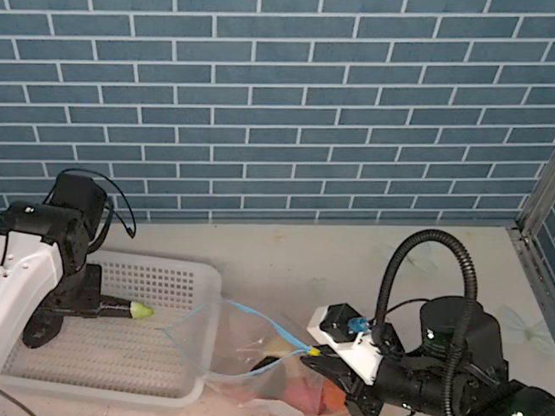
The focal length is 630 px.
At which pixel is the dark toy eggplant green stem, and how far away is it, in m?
(106, 306), 1.060 m
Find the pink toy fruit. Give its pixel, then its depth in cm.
(308, 393), 79.3 cm
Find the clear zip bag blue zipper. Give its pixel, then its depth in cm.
(242, 356), 98.5 cm
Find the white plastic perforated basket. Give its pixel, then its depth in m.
(143, 361), 0.545 m
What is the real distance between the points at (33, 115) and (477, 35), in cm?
72.9
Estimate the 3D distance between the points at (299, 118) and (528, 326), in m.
0.537
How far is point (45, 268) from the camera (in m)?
0.612
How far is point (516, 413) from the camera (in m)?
0.554
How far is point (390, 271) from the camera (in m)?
0.569
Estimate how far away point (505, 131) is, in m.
1.113
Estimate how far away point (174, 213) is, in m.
1.263
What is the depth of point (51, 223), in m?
0.637
